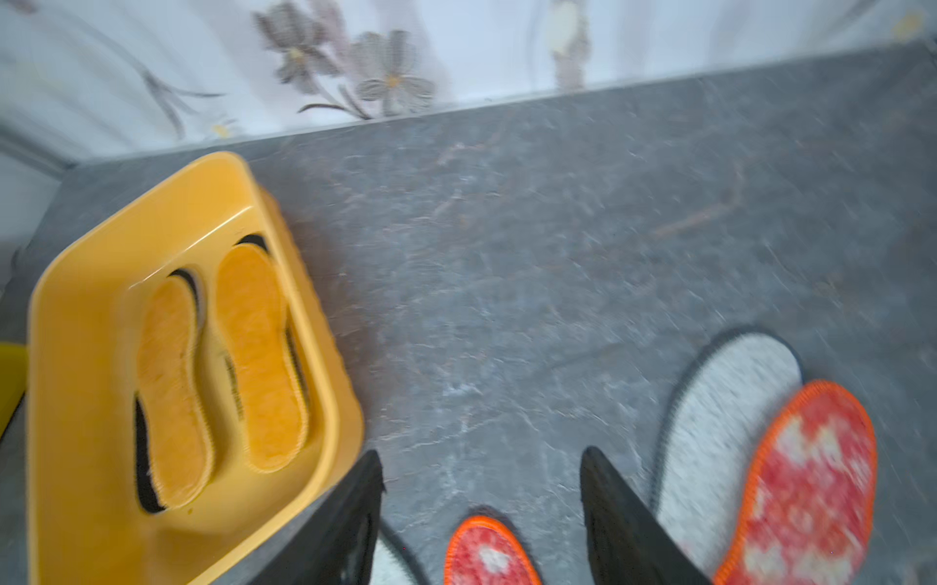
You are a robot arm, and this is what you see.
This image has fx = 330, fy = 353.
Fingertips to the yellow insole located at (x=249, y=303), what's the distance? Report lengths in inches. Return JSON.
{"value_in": 13.0}
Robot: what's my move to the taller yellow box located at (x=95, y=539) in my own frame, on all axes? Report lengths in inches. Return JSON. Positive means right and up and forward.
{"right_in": -12.0, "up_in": -7.9, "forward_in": 3.4}
